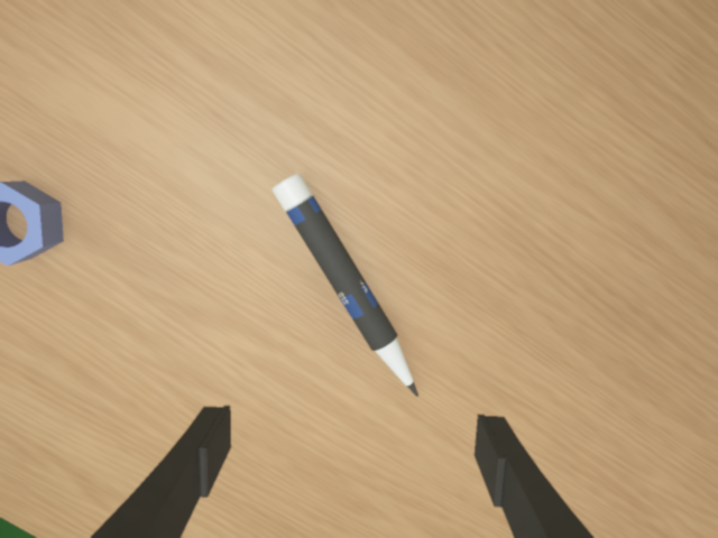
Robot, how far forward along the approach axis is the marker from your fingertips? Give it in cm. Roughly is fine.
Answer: 15
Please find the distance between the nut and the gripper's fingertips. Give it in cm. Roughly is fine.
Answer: 22
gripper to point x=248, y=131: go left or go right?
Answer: left
